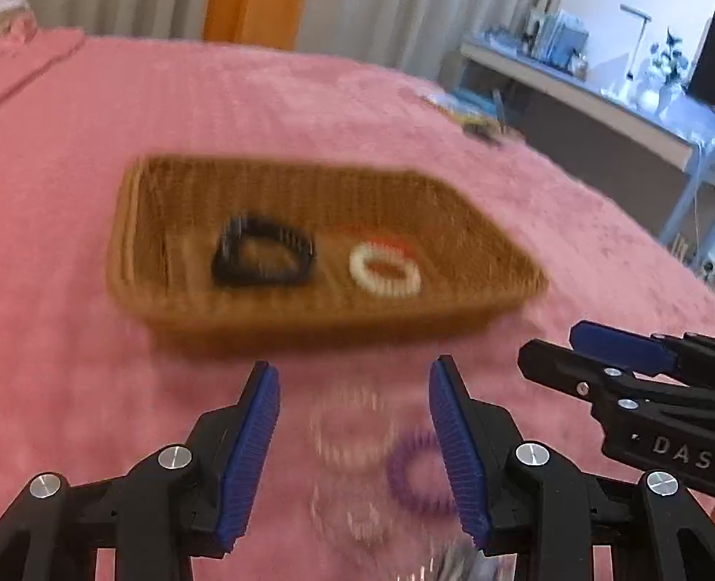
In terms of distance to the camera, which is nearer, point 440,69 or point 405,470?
point 405,470

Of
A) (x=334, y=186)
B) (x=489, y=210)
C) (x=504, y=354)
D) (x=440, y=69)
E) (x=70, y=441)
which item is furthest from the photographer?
(x=440, y=69)

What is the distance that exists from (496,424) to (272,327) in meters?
0.145

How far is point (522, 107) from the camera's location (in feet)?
7.356

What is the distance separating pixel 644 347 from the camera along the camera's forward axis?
189mm

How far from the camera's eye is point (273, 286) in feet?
0.884

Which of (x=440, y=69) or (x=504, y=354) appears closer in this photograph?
(x=504, y=354)

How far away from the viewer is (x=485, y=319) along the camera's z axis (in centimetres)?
30.6

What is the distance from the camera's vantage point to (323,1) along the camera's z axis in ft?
5.597

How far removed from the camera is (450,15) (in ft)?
6.128

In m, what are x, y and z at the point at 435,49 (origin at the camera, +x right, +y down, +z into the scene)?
(0.390, -1.196, 1.981)

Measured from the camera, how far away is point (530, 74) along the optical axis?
158.9 cm

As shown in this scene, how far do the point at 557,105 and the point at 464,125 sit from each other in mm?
1445

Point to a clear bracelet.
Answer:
[349, 427]

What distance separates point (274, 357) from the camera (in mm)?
268

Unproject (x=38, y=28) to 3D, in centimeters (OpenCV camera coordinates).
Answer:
(-92.6, -73.5, 88.0)

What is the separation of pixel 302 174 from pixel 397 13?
1913 millimetres

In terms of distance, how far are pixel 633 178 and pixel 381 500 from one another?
74.12 inches
